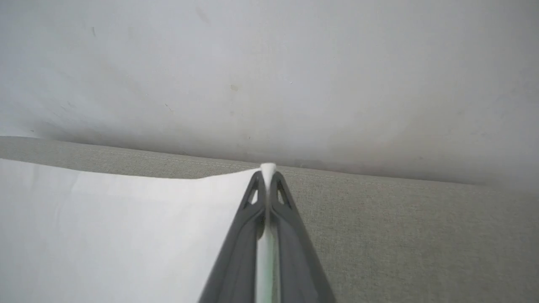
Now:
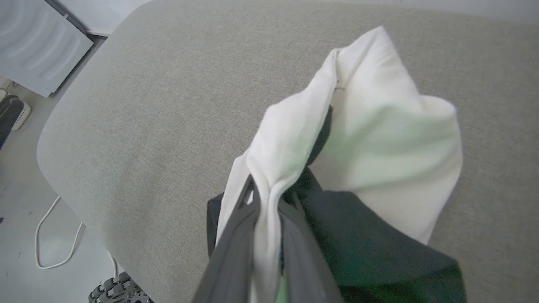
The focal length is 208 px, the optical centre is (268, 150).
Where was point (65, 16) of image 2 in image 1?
out of view
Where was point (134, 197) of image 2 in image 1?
out of view
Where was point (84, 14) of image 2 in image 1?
out of view
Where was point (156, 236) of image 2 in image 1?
out of view
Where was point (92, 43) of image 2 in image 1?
out of view
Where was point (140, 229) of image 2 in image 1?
out of view
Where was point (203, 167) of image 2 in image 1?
out of view
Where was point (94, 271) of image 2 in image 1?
out of view
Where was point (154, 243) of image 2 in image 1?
out of view
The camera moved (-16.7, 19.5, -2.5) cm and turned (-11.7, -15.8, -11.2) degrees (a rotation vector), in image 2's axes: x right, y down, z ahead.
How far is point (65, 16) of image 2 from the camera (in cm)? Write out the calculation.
Same point in image 1: out of view, so can't triangulate
Estimated depth ≈ 113.7 cm
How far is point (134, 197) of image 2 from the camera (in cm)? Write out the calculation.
Same point in image 1: out of view, so can't triangulate
Estimated depth ≈ 27.5 cm
